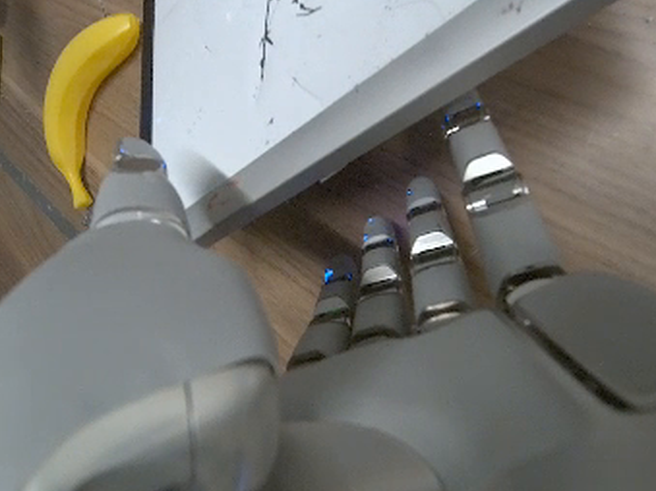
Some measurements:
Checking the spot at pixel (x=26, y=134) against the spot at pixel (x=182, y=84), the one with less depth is the spot at pixel (x=182, y=84).
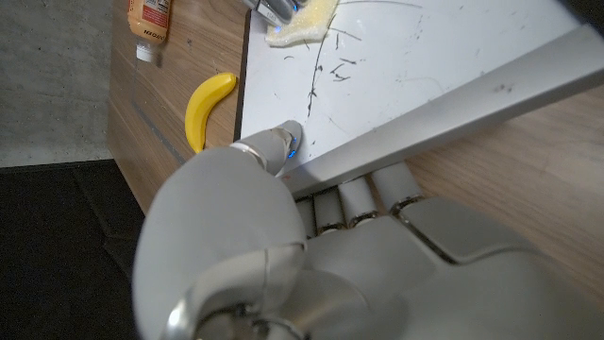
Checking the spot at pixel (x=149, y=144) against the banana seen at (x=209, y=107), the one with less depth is the banana seen at (x=209, y=107).
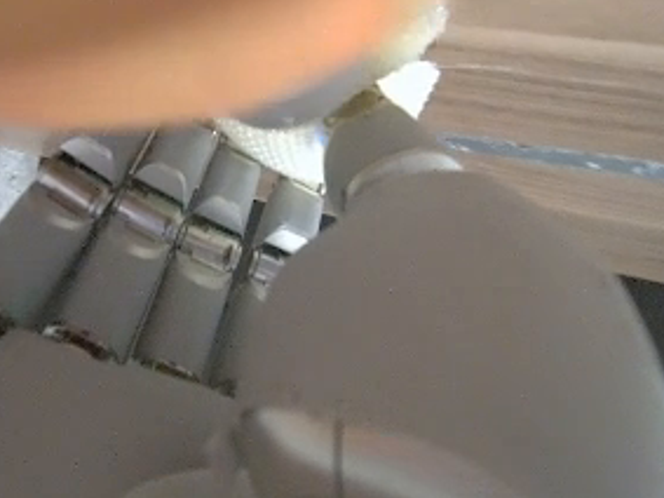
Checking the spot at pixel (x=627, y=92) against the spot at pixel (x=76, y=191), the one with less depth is the spot at pixel (x=76, y=191).
